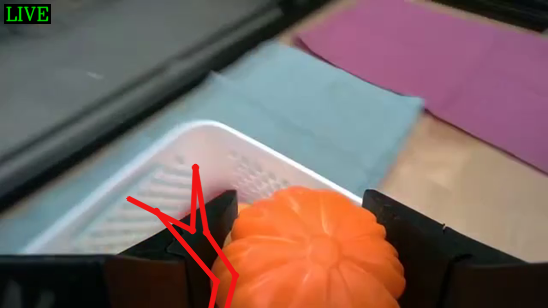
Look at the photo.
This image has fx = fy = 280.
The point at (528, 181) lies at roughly 25.6 centimetres from the camera.
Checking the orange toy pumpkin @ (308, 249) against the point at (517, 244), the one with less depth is the orange toy pumpkin @ (308, 249).
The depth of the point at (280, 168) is 17.3 centimetres.
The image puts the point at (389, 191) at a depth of 25.2 centimetres.
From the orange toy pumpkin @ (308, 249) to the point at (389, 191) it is 21.2 centimetres.
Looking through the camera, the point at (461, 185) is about 25.6 centimetres away.
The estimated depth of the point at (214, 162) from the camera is 20.7 centimetres.
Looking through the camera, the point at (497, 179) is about 25.9 centimetres away.
